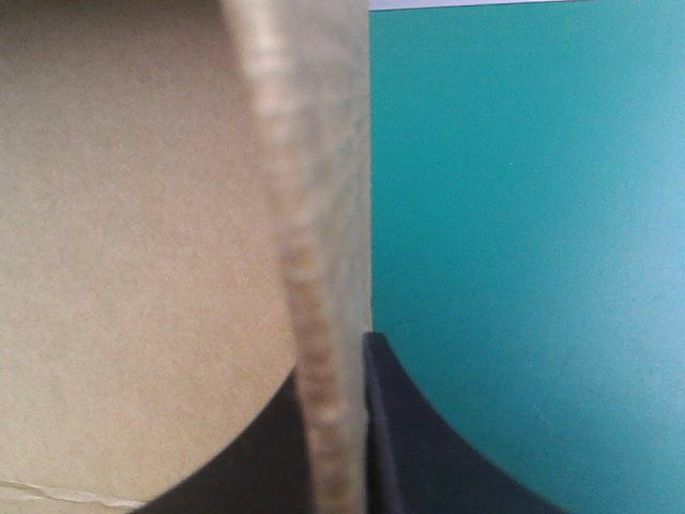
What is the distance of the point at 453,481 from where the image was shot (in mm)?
66

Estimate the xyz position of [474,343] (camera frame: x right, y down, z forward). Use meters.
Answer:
(0.098, 0.082, 0.389)

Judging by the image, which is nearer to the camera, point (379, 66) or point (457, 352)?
point (457, 352)

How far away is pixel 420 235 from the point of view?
1.489ft

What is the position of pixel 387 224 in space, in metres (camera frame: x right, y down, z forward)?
(0.042, -0.007, 0.476)

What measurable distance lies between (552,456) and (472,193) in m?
0.207

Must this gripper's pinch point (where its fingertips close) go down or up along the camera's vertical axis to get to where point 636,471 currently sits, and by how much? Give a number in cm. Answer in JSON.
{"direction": "down", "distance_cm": 10.7}

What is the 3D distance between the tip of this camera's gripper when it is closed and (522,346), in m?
0.283

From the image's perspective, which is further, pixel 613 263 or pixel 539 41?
pixel 539 41

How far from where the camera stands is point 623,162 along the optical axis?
38.9 centimetres

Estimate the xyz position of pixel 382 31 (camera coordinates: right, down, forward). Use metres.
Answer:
(0.046, -0.225, 0.595)

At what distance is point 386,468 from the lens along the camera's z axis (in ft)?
0.229

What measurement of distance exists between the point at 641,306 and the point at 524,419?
0.104 meters

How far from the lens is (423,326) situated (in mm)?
416

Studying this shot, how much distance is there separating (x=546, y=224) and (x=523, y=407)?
0.442 feet

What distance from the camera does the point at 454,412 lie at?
376 millimetres

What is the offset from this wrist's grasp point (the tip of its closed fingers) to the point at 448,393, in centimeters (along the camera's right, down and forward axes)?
(7.6, 8.4, 26.1)

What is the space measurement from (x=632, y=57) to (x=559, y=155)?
0.318ft

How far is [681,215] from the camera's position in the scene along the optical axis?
35.3cm

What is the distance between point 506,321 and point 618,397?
0.275ft

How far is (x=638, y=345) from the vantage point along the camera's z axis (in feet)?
1.099

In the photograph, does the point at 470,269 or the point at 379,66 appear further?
the point at 379,66

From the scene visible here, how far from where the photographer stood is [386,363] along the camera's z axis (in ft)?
0.334

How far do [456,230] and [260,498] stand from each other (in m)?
0.392

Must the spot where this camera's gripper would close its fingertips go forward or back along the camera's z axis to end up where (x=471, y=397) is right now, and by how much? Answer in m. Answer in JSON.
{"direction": "forward", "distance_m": 0.252}
